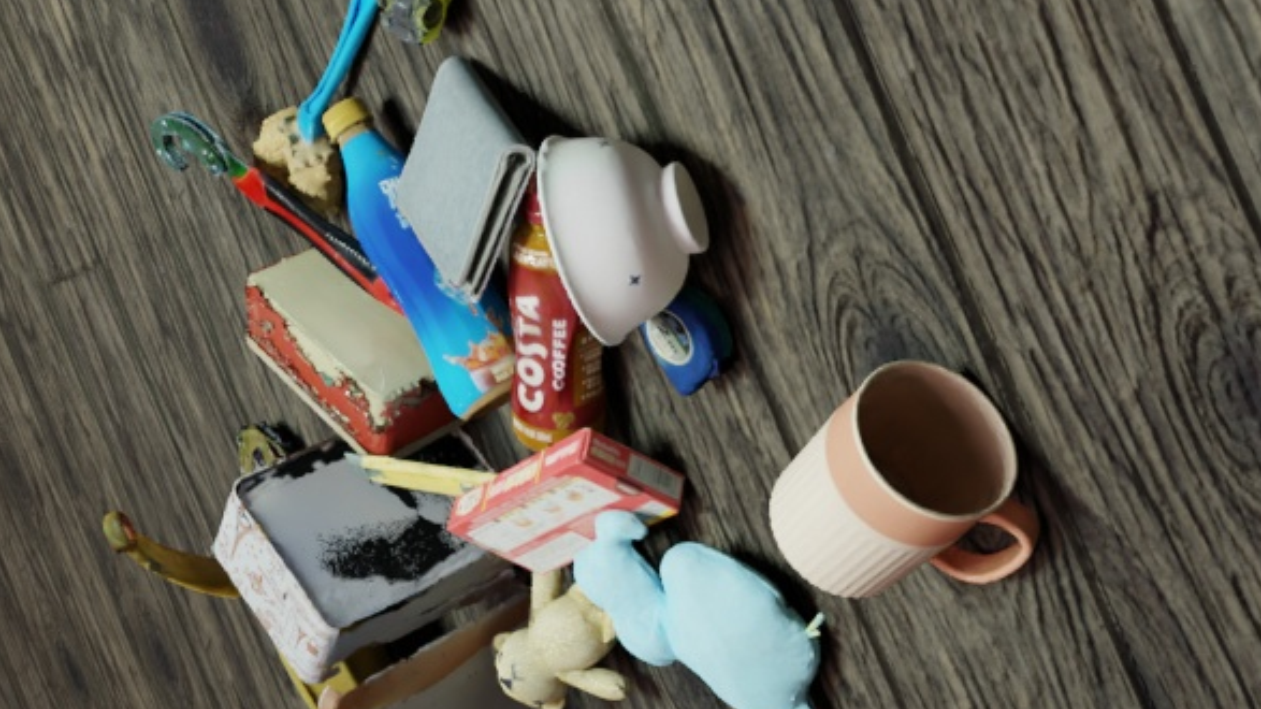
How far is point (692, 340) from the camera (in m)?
1.083
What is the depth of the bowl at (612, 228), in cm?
105.6
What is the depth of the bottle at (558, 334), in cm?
116.2
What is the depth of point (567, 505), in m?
1.188
